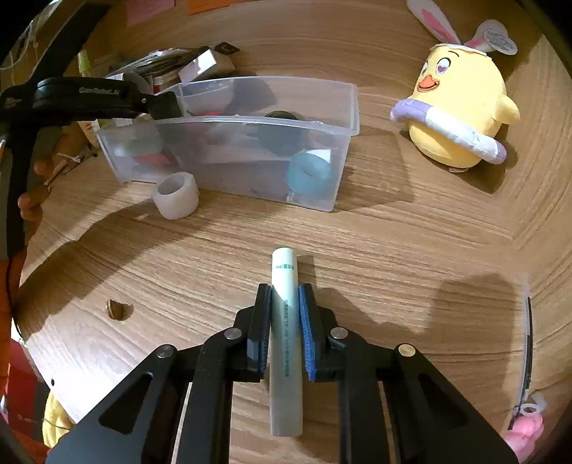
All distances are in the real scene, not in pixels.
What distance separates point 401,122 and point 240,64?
28.8 centimetres

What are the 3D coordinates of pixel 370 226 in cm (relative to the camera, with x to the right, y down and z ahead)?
(6.9, -0.8, 16.2)

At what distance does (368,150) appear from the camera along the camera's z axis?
0.24 metres

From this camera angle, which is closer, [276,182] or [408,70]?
[276,182]

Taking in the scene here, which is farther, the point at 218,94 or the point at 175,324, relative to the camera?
the point at 218,94

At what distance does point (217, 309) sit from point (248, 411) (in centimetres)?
6.3

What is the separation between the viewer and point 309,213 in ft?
0.56

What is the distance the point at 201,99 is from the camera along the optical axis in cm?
26.5

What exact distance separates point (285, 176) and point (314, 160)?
27 millimetres

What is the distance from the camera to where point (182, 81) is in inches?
10.65

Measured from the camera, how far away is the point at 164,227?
0.549 feet

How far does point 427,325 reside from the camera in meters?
0.11

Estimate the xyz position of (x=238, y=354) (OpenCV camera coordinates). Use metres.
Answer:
(-0.015, 0.042, 0.070)

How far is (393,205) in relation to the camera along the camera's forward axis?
177mm

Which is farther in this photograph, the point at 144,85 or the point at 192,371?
the point at 144,85

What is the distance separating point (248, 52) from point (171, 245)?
351 mm

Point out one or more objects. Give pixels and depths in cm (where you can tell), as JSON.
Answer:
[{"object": "yellow plush chick", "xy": [461, 103]}, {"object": "pale tube", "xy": [284, 282], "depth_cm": 11.2}]

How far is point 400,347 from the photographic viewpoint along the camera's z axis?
65 millimetres
